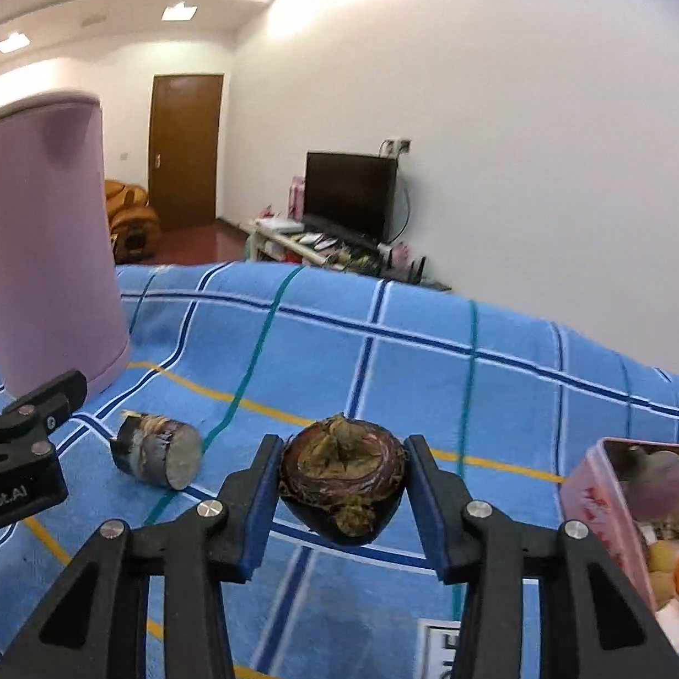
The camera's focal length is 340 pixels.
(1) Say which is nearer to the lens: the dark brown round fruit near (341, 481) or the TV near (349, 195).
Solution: dark brown round fruit
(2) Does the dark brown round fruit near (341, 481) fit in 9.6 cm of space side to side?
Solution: Yes.
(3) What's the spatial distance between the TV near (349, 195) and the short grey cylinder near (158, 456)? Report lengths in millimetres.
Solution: 1800
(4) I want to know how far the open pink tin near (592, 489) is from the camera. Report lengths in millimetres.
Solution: 149
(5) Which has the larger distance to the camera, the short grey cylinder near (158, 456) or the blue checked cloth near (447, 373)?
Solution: blue checked cloth
